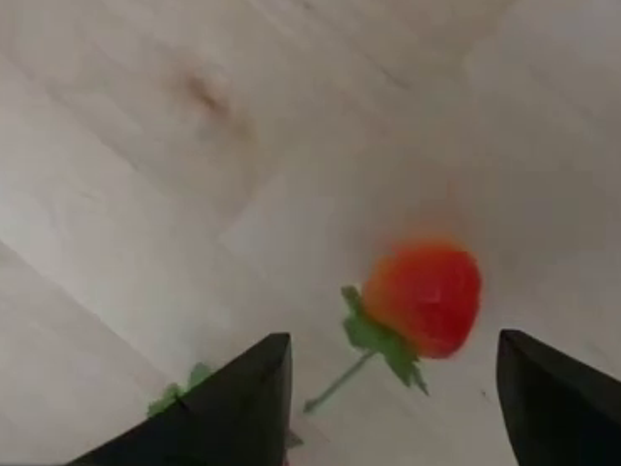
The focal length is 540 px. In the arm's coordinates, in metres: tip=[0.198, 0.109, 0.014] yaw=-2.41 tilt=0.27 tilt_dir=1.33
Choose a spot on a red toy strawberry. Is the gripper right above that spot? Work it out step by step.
Red toy strawberry: pixel (410, 319)
Where the gripper would land: (401, 311)
Offset right in the picture ≈ 0.002 m
Offset up in the picture ≈ -0.002 m
Picture right, in the arm's axes = (cos(yaw), sin(yaw)) = (cos(-2.41), sin(-2.41)) = (-0.744, -0.668)
Picture up, in the arm's axes = (-sin(yaw), cos(yaw)) = (0.668, -0.744)
Move = offset right × picture right + offset up × picture up = 0.002 × (-0.744, -0.668) + (-0.002) × (0.668, -0.744) = (-0.003, 0.000) m
New position = tip + move = (0.198, 0.109) + (-0.003, 0.000) = (0.195, 0.109) m
Distance to move = √((-0.003)² + 0.000²) = 0.003 m
Lined up (within 0.02 m)? 0.003 < 0.02, so yes
